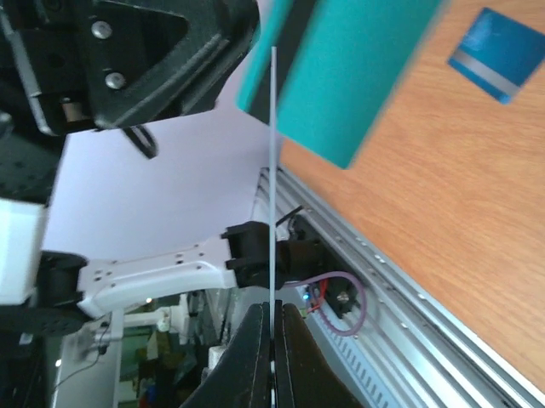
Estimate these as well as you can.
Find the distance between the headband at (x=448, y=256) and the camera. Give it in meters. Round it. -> headband not found
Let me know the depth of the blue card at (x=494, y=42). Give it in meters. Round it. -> 0.29
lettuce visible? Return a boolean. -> false
